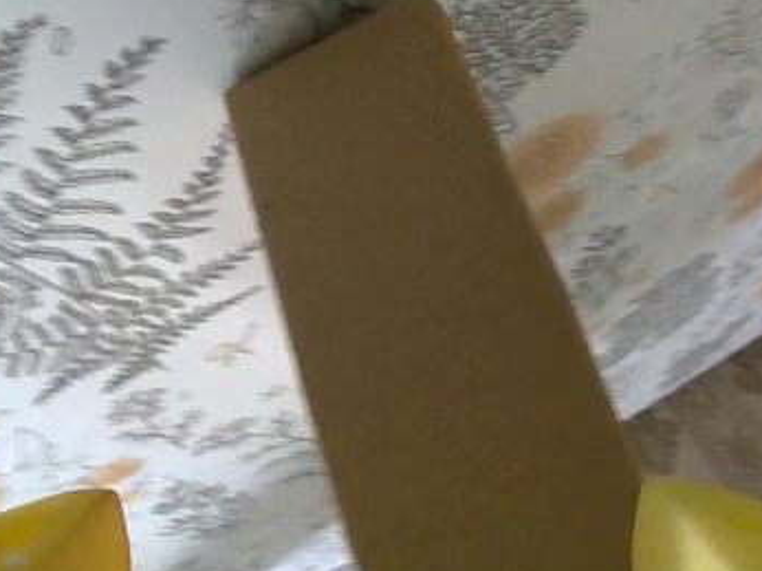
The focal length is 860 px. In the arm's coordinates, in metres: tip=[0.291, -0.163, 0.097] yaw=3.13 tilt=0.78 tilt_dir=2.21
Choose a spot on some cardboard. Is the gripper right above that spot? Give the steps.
Cardboard: at (479, 455)
Where the gripper would land: (95, 40)
Offset right in the image ≈ 0.017 m
Offset up in the image ≈ -0.018 m
Image right, in the arm's axes = (cos(yaw), sin(yaw)) = (cos(3.13), sin(3.13)) = (-1.000, 0.012)
Image up, in the arm's axes = (-sin(yaw), cos(yaw)) = (-0.012, -1.000)
Move = offset right × image right + offset up × image up = 0.017 × (-1.000, 0.012) + (-0.018) × (-0.012, -1.000) = (-0.017, 0.018) m
Goal = tip + move = (0.291, -0.163) + (-0.017, 0.018) = (0.274, -0.145) m
Length of the move = √((-0.017)² + 0.018²) = 0.025 m
Lined up (within 0.02 m)? 0.025 ≥ 0.02, so no
